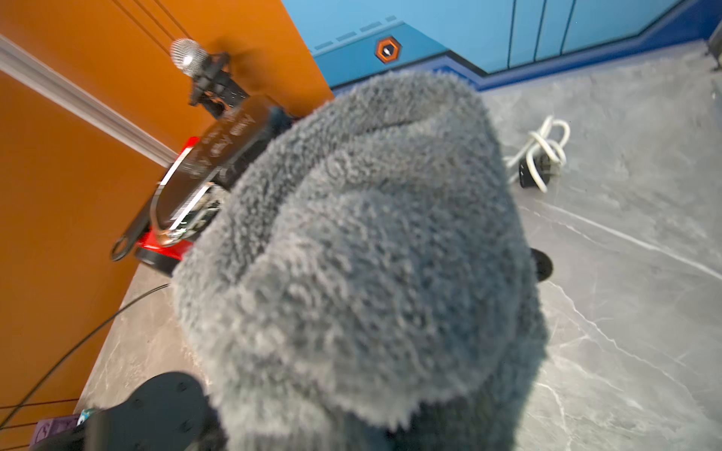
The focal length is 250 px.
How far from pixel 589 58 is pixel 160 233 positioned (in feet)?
2.140

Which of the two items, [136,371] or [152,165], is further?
[152,165]

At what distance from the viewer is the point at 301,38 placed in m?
0.444

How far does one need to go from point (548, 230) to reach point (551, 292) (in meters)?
0.077

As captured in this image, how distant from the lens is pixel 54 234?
1.929 feet

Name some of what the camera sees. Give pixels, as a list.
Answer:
- fuzzy grey cloth (371, 254)

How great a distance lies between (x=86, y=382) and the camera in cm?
62.3

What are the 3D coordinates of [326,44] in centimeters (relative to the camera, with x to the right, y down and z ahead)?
(-4.8, -29.2, 44.8)

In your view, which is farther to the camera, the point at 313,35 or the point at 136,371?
the point at 136,371

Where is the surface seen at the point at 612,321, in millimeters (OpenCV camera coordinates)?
(283, 102, 277)

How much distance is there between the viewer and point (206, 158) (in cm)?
29.3

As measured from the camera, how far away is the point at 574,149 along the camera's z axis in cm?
36.2

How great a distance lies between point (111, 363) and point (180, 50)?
0.667 metres

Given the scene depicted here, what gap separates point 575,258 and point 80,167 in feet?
3.365

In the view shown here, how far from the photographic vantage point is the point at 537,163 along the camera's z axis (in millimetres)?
348

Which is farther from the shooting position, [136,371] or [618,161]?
[136,371]

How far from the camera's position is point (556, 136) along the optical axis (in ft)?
1.241

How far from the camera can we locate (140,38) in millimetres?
483
